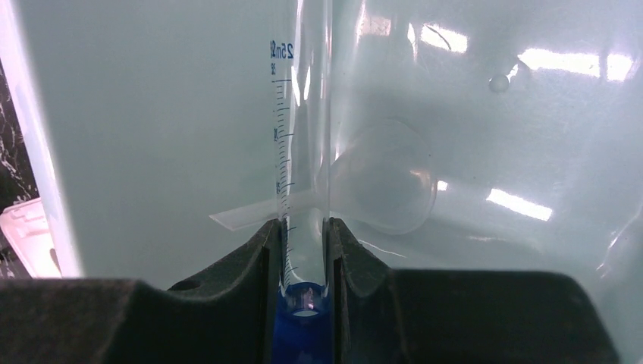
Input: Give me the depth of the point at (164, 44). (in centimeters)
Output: approx. 9.6 centimeters
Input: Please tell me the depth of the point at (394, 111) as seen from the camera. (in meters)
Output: approx. 0.178 meters
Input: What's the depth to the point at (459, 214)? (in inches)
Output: approx. 7.3 inches
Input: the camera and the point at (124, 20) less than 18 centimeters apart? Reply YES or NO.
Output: YES
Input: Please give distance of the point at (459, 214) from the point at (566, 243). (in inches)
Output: approx. 2.1 inches
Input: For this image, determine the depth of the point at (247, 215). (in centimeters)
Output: approx. 15.8 centimeters
